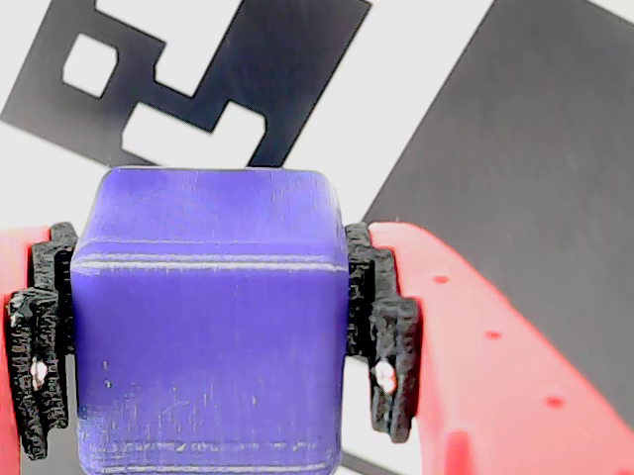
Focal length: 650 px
Query: What's the z-distance of the blue cube at 209,367 from the camera? Tell me briefly.
Result: Depth: 10.7 cm.
Query: Camera-to-pixel 203,367 range? Tell me briefly.
Result: About 10.7 cm.
Query: Could you figure out which of pixel 411,319 and pixel 484,189 is farther away? Tell me briefly.
Result: Pixel 484,189, I'd say.
Query: Tell me how far into the scene pixel 131,194 sits, measured from the camera. Tell me briefly.
Result: Roughly 11.7 cm from the viewpoint.
Query: Tell me the distance between pixel 203,367 and the blue cube at 209,367. Answer in a sentence.
Result: It comes to 0.1 cm.
Query: Determine whether pixel 362,152 or pixel 406,244 is closer to the camera. Answer in a sentence.
Result: That's pixel 406,244.
Query: Pixel 184,390 is how far from the camera? Tell me briefly.
Result: Depth: 10.8 cm.
